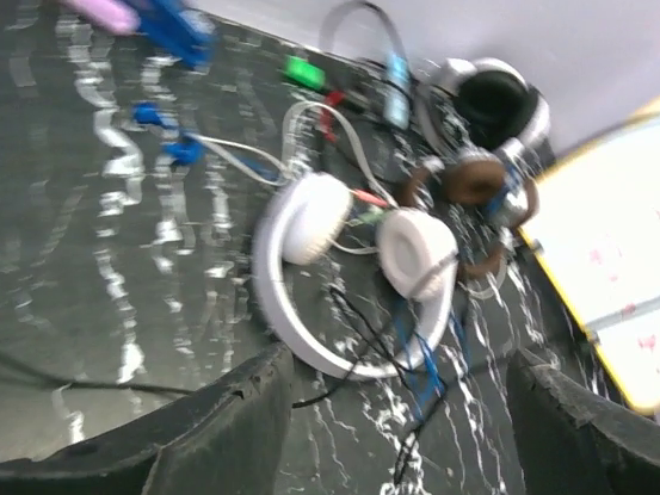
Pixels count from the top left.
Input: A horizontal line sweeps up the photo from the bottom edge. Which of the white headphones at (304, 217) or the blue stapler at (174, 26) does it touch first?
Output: the white headphones
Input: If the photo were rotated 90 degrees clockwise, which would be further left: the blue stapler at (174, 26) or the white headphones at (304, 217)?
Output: the white headphones
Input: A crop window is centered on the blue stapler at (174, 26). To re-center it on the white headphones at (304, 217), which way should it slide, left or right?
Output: right
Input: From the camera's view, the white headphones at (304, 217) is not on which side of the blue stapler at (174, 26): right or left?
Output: left
